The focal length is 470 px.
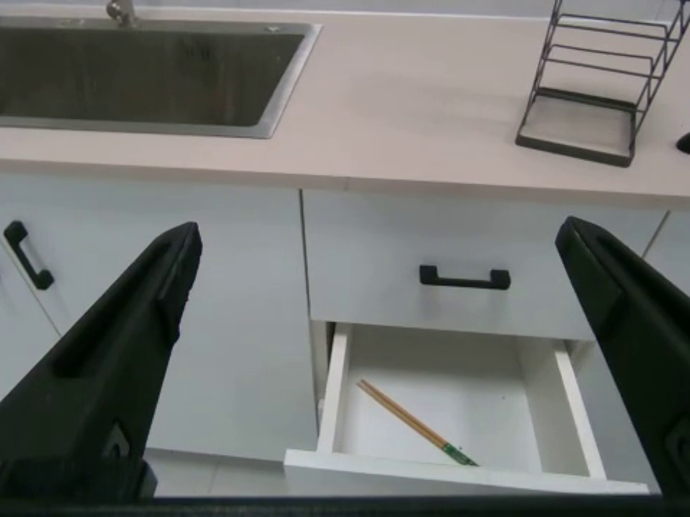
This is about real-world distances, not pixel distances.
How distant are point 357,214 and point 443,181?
0.101m

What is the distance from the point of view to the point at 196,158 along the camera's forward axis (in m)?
0.485

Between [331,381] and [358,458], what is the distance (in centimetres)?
12.4

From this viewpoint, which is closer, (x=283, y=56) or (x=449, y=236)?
(x=449, y=236)

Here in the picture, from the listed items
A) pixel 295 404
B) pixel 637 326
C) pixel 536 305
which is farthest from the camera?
pixel 295 404

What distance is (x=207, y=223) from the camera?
1.744 feet

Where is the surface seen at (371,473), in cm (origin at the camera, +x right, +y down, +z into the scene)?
(2.8, 22.6, 48.5)

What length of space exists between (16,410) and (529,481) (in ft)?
1.679

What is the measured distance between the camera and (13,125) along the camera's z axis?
545 mm

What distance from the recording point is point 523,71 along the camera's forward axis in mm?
678

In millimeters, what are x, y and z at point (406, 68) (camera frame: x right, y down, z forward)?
(91, -280, 694)

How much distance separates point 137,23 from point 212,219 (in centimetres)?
55.3

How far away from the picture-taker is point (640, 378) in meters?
0.094

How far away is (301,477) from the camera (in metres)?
0.503

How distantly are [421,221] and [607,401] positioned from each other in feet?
1.437

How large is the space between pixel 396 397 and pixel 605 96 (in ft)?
1.714

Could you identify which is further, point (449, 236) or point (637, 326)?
point (449, 236)

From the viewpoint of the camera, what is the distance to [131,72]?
0.877m

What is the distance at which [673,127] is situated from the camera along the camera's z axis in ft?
1.823

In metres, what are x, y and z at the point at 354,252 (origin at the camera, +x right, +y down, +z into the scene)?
(0.011, -0.006, 0.539)

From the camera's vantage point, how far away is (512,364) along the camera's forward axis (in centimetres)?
77.3

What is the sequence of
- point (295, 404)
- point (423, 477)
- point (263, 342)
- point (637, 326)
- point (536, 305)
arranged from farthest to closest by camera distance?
point (295, 404)
point (263, 342)
point (536, 305)
point (423, 477)
point (637, 326)

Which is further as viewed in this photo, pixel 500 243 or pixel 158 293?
pixel 500 243
